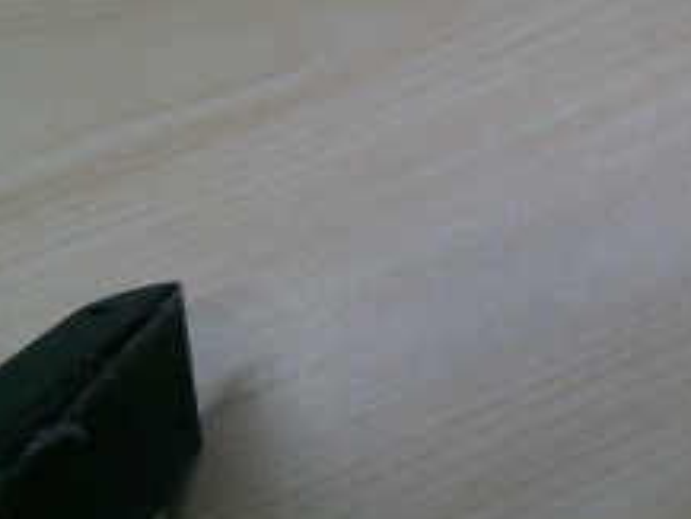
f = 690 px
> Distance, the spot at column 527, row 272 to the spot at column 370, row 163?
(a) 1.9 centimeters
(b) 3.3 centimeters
b
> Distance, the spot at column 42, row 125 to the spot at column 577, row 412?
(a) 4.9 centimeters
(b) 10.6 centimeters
b
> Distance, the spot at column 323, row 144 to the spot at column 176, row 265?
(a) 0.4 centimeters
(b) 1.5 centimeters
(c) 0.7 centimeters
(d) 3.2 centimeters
d
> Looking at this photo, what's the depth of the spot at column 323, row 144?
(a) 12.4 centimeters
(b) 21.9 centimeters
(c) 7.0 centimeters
a
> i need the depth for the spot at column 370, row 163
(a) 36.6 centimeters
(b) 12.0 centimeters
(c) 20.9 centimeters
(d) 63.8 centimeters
b
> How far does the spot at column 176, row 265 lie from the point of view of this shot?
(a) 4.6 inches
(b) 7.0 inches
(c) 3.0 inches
a
